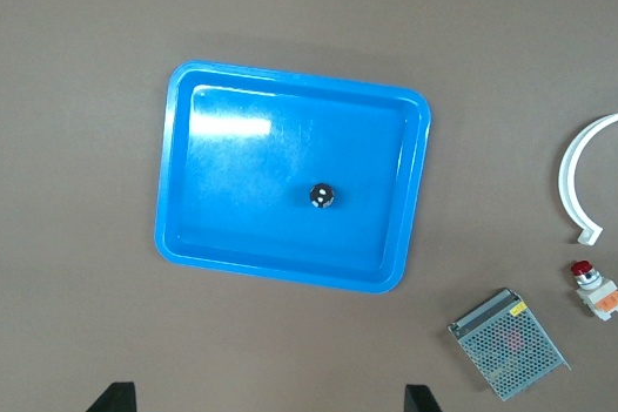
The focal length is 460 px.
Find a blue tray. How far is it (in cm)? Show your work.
Pixel: (254, 135)
Endpoints: (161, 159), (417, 194)
Span in pixels = √((417 - 161)² + (194 - 159)²) = 258 px
Actual span ≈ 33.2 cm
Depth = focal length · actual span / span in pixels = 460 · 33.2 / 258 = 59.2 cm
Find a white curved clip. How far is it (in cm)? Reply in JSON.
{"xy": [591, 229], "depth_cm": 58.5}
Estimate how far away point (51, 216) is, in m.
0.628
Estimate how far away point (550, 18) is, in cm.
56.8
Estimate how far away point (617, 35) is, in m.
0.569
